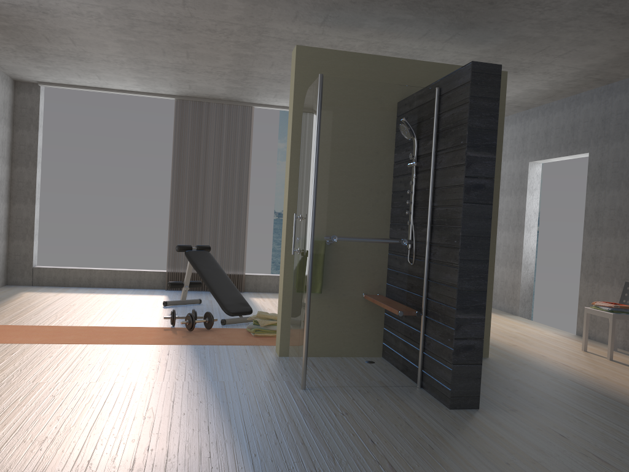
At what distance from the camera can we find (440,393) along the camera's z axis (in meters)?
3.51

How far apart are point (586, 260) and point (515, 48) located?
2594 millimetres

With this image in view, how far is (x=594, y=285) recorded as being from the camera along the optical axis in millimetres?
5923

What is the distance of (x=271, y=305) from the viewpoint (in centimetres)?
698

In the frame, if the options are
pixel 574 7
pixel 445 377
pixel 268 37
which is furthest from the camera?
pixel 268 37

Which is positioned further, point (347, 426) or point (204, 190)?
point (204, 190)

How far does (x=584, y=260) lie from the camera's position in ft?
20.0

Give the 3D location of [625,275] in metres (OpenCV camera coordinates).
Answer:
(3.14, 0.40, 5.50)

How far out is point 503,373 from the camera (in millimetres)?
4314

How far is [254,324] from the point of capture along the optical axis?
5133mm

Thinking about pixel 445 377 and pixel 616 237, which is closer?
pixel 445 377

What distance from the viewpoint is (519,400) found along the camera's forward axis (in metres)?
3.64

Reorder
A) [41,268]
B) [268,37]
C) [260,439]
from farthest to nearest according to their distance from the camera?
[41,268] > [268,37] > [260,439]

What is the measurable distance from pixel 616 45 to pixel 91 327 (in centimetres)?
530

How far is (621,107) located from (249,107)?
474 centimetres

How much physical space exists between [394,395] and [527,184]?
15.2ft

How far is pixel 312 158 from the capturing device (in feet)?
11.9

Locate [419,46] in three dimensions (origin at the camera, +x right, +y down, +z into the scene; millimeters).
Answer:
(958, -1734, 4984)

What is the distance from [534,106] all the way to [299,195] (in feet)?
14.7

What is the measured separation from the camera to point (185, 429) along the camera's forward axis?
9.29ft

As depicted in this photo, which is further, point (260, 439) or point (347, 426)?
point (347, 426)

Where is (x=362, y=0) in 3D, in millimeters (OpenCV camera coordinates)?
(356, -1742, 4027)

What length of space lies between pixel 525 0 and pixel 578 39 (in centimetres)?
99
